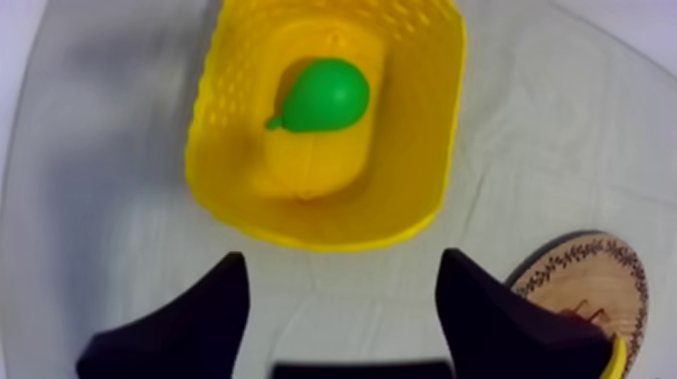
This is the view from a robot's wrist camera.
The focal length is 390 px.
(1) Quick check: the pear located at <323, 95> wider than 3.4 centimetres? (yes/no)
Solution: yes
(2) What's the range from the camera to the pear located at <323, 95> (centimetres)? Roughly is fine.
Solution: 32 centimetres
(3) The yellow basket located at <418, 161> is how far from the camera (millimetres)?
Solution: 328 millimetres
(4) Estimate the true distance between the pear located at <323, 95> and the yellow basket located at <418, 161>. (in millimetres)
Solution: 97 millimetres
